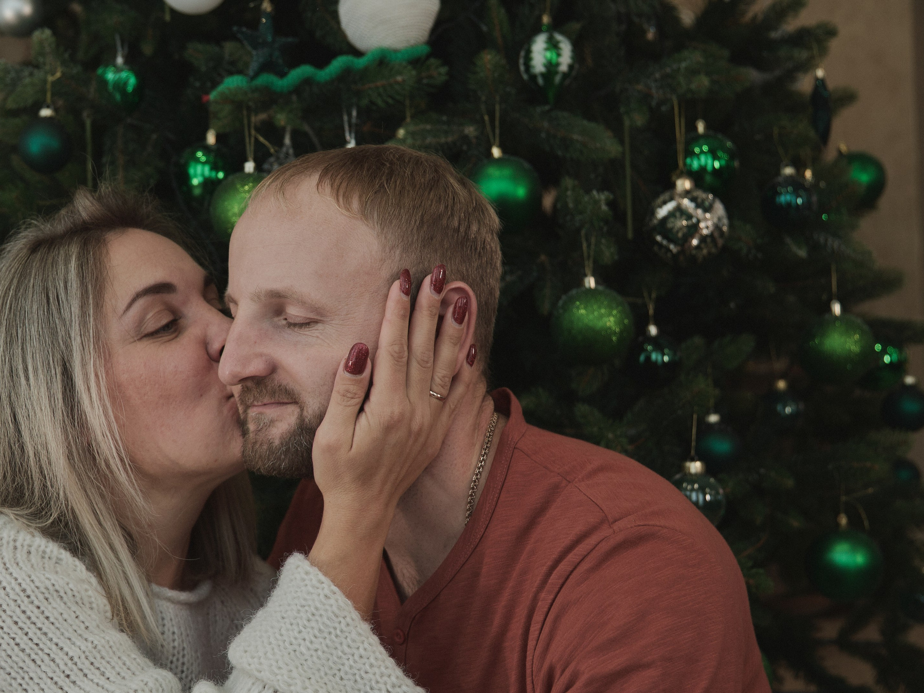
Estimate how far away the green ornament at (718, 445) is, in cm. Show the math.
Edges: (705, 416), (739, 456)
Real span ≈ 6.5 cm
Span in the image = sqrt((739 - 705)^2 + (456 - 416)^2) = 52 px
Focal length ≈ 1390 px
Distance from the camera = focal length * real span / span in the image = 1390 * 6.5 / 52 = 173.8 cm
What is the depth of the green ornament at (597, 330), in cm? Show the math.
Edges: (551, 326), (634, 326)
Real span ≈ 8.8 cm
Span in the image = 634 - 551 = 83 px
Distance from the camera = focal length * real span / span in the image = 1390 * 8.8 / 83 = 147.4 cm
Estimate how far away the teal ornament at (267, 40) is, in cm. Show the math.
Edges: (263, 0), (286, 73)
Real span ≈ 8.3 cm
Span in the image = sqrt((286 - 263)^2 + (73 - 0)^2) = 77 px
Distance from the camera = focal length * real span / span in the image = 1390 * 8.3 / 77 = 149.8 cm
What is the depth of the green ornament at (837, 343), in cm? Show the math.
Edges: (800, 350), (875, 351)
Real span ≈ 8.0 cm
Span in the image = sqrt((875 - 800)^2 + (351 - 350)^2) = 75 px
Distance from the camera = focal length * real span / span in the image = 1390 * 8.0 / 75 = 148.3 cm
